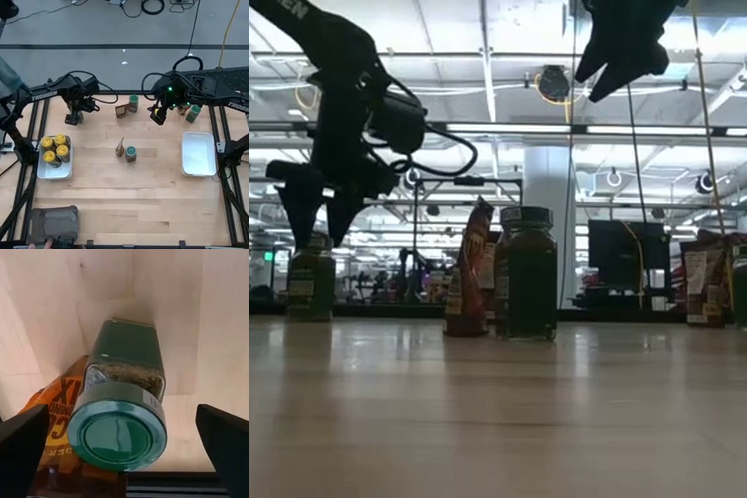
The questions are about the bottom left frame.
- in-plane offset from the gripper axis to the orange packet at pixel (x=58, y=418): left by 4.0 cm, down by 1.9 cm
- the green-lidded spice jar at pixel (x=120, y=430) z distance from camera: 9.6 cm
- lateral correction for the green-lidded spice jar at pixel (x=120, y=430): left by 0.3 cm
- camera depth of the orange packet at pixel (x=58, y=418): 14.3 cm
